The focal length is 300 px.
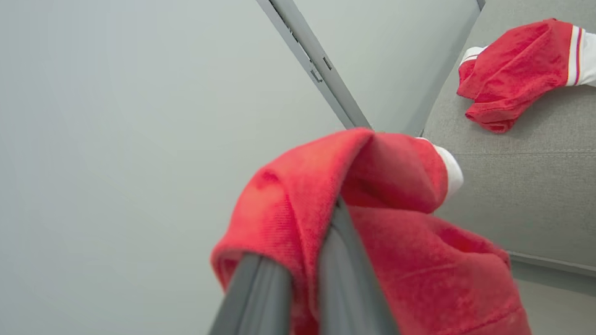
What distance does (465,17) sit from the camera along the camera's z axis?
3.423 feet

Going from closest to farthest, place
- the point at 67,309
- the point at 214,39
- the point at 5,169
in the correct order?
the point at 5,169 → the point at 67,309 → the point at 214,39

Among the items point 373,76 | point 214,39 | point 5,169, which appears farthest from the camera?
point 373,76

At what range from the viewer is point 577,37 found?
1.204 feet

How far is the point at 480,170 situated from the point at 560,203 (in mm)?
105

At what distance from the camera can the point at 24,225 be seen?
0.35 meters

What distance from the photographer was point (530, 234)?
1.547 ft

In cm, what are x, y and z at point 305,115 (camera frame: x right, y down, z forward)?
(1.5, -10.8, 63.2)

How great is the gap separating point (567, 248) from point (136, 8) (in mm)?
722

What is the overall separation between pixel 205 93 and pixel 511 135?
46.8cm

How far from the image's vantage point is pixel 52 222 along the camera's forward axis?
0.37 m

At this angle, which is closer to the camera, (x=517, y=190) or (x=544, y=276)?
(x=517, y=190)

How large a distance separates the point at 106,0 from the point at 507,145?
596 millimetres

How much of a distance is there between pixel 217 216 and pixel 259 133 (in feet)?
0.55

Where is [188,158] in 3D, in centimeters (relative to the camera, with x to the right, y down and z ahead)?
(-17.4, -1.4, 47.9)

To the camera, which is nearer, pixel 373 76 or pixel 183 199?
pixel 183 199

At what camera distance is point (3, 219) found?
0.34 meters

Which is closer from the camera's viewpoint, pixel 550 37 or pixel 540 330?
pixel 550 37

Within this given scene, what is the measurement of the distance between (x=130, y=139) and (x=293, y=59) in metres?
0.34

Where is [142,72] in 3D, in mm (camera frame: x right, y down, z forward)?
(-224, -136, 423)

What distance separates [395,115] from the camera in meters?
0.82

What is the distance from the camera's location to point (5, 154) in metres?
0.33

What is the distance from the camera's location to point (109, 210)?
16.27 inches
